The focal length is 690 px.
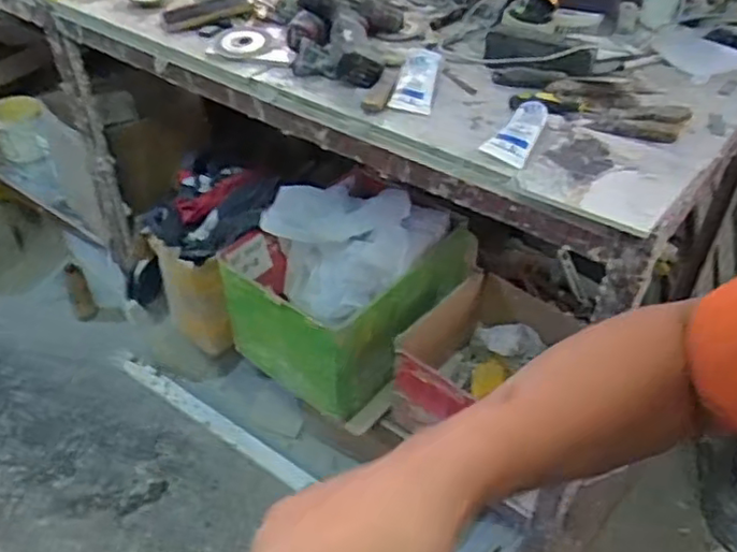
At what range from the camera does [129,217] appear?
5.826ft

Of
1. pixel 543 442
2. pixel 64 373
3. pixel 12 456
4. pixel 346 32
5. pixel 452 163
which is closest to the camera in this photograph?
pixel 543 442

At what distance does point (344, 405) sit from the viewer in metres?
1.361

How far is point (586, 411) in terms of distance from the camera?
38.7 centimetres

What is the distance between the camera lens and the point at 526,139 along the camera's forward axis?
3.011 feet

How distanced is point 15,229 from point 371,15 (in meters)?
1.721

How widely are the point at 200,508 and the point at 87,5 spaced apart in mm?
1143

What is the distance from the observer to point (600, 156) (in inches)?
34.92

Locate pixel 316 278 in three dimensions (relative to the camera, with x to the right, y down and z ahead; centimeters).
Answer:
(-11.2, 0.6, 147.6)

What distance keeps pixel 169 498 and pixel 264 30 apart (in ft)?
3.681

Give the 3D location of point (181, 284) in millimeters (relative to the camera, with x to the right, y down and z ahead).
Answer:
(-410, 18, 1505)

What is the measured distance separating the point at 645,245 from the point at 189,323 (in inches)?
42.39

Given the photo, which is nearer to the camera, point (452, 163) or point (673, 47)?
point (452, 163)

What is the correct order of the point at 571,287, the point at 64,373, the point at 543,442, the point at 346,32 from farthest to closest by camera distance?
the point at 64,373
the point at 571,287
the point at 346,32
the point at 543,442

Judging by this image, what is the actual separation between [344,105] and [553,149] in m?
0.325

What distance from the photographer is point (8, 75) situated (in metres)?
2.181

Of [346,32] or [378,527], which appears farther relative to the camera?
[346,32]

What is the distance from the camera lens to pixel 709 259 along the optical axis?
150.6 cm

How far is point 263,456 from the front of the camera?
1767mm

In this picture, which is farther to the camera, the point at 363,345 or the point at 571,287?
the point at 571,287

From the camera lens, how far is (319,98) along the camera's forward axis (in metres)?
1.059

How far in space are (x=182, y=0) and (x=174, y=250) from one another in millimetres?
514

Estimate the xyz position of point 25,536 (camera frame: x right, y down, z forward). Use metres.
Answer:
(-0.805, 0.611, 1.613)
